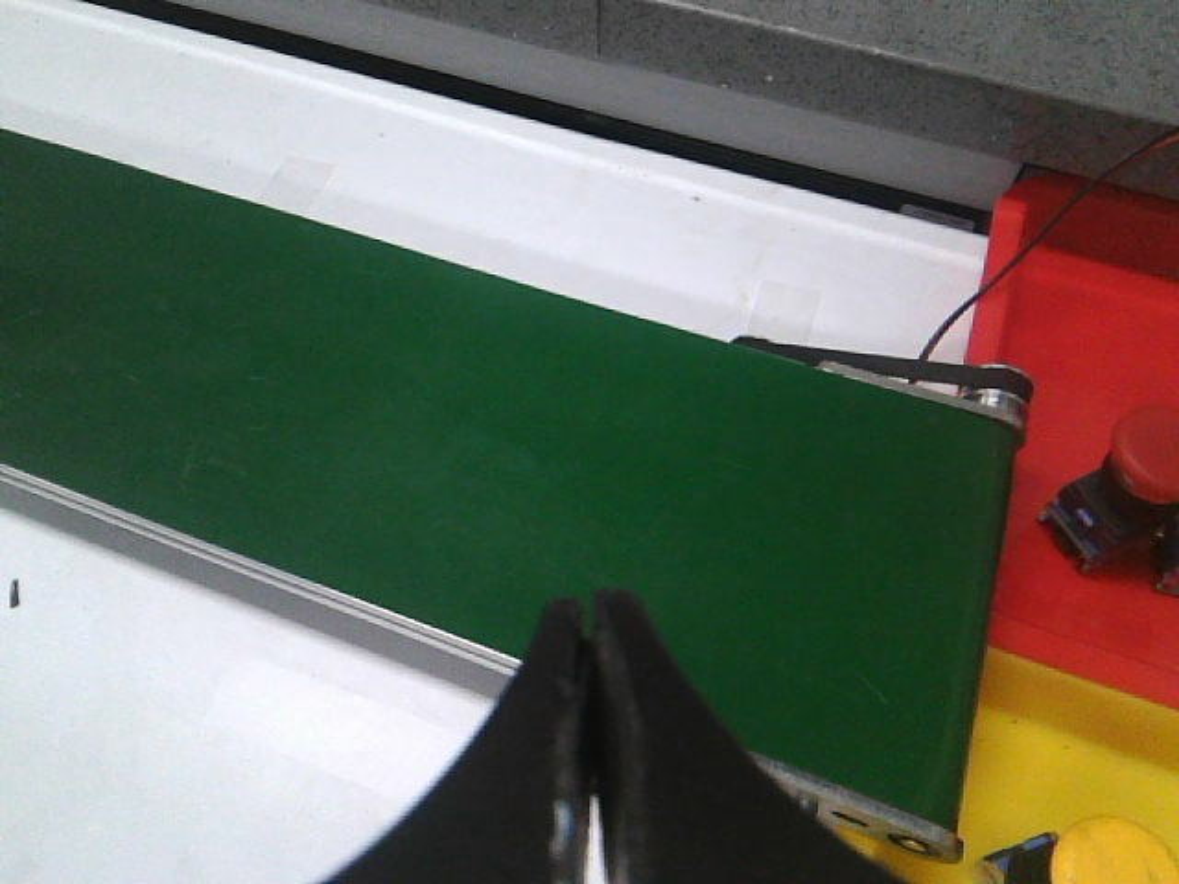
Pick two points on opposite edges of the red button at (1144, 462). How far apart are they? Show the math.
Physical span: about 3.4 cm
Opposite edges: (1144, 407), (1144, 500)
Apparent span = 500 - 407 = 93 px
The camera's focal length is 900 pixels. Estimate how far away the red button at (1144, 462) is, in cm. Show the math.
Distance = focal length * physical span / apparent span = 900 * 3.4 / 93 = 32.9 cm
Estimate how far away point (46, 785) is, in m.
0.346
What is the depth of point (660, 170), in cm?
50.8
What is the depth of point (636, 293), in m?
0.464
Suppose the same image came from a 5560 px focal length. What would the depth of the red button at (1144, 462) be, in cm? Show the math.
Distance = focal length * physical span / apparent span = 5560 * 3.4 / 93 = 203.3 cm
